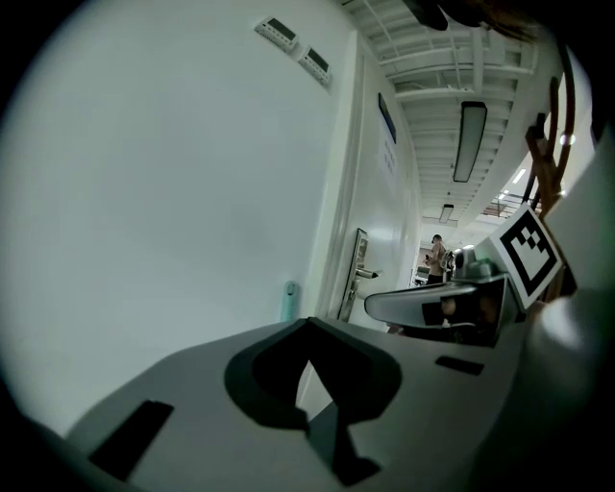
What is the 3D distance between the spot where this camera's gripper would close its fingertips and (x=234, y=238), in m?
0.132

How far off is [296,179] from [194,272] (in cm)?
19.7

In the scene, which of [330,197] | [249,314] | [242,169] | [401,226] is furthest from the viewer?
[401,226]

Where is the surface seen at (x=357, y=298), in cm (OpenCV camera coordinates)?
(18.9, 19.7, 51.3)

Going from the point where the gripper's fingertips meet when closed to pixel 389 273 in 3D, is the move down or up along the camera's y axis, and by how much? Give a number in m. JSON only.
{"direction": "down", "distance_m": 0.129}

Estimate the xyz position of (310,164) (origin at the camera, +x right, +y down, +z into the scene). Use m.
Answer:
(0.006, -0.147, 0.242)

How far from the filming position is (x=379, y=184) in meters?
0.503

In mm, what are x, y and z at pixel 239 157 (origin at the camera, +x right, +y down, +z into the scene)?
(-84, -111, 154)

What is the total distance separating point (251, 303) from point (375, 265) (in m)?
0.558

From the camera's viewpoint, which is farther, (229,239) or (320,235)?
(320,235)

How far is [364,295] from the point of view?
0.563 metres

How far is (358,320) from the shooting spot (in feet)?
1.894

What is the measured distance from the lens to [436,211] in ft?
10.889

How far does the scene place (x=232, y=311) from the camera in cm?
17.7

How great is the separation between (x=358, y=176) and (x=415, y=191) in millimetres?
1861

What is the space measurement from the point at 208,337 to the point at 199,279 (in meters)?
0.086

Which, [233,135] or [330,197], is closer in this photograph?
[233,135]

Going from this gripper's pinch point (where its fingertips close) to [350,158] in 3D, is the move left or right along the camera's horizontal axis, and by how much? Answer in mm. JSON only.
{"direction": "right", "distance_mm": 91}

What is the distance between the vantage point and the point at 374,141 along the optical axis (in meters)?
0.434

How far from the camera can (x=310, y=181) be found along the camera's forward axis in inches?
9.80

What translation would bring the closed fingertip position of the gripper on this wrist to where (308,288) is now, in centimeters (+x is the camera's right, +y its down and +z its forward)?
(-0.6, 3.3, 17.6)

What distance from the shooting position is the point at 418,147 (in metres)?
1.471

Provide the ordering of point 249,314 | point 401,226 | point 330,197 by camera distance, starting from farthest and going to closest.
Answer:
point 401,226, point 330,197, point 249,314

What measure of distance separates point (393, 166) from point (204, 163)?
2.737ft

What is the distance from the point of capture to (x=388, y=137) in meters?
0.561

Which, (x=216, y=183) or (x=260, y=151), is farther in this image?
(x=260, y=151)

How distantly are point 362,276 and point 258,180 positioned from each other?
38.4cm
